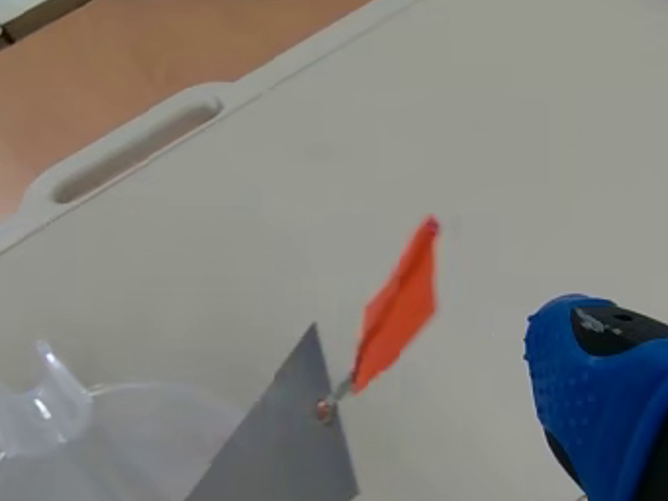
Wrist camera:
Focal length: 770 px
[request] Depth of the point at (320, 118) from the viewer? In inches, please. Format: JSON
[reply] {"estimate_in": 15.8}
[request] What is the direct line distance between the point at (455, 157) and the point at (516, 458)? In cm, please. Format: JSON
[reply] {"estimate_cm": 15.3}
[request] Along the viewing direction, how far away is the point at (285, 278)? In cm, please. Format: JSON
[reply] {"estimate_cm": 34.8}
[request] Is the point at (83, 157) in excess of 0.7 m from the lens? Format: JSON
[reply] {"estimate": false}
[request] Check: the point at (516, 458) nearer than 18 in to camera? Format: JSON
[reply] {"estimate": true}
